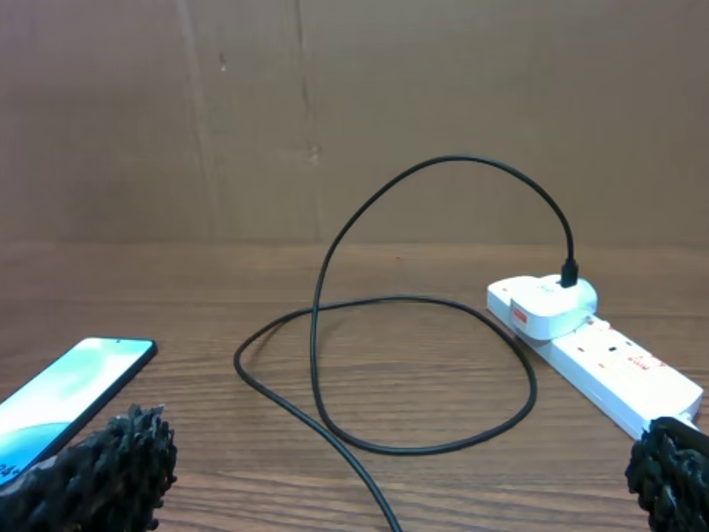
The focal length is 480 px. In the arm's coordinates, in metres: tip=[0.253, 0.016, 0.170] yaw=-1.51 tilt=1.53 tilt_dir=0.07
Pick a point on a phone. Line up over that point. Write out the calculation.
Phone: at (31, 423)
Where the gripper would land: below the image
Error right in the image ≈ -0.281 m
Error up in the image ≈ 0.181 m
Image right, in the arm's axes = (cos(yaw), sin(yaw)) = (cos(-1.51), sin(-1.51)) = (0.061, -0.998)
Image up, in the arm's axes = (-sin(yaw), cos(yaw)) = (0.998, 0.061)
Move = error right × image right + error up × image up = -0.281 × (0.061, -0.998) + 0.181 × (0.998, 0.061) = (0.163, 0.291) m
New position = tip + move = (0.253, 0.016) + (0.163, 0.291) = (0.416, 0.307) m
Distance to move = √(0.163² + 0.291²) = 0.334 m
Already lined up (within 0.02 m)? 0.334 ≥ 0.02, so no
